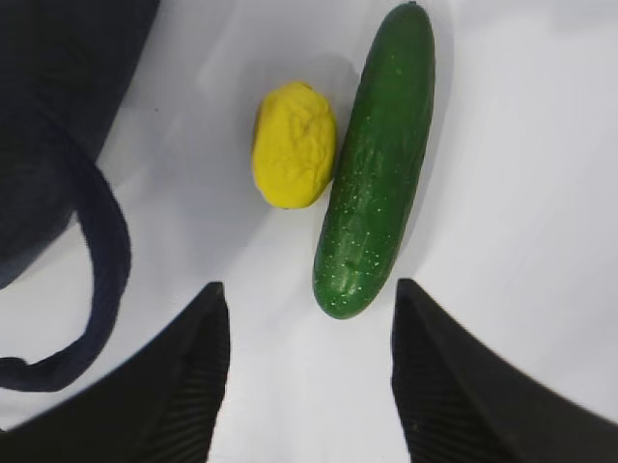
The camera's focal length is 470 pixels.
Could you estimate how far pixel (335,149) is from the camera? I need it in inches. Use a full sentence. The z-distance from the camera to pixel (335,149) is 10.5 inches.
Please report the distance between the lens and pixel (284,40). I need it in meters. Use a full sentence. Pixel (284,40) appears at a camera distance of 0.289 meters.
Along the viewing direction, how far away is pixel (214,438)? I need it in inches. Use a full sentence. Pixel (214,438) sits 12.7 inches from the camera.
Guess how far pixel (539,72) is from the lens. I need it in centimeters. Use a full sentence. The distance between the lens and pixel (539,72) is 26.7 centimeters.
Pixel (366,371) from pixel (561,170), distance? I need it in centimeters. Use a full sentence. The straight-line distance between pixel (366,371) and pixel (561,170) is 16.7 centimeters.
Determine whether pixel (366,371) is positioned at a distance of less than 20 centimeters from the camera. No
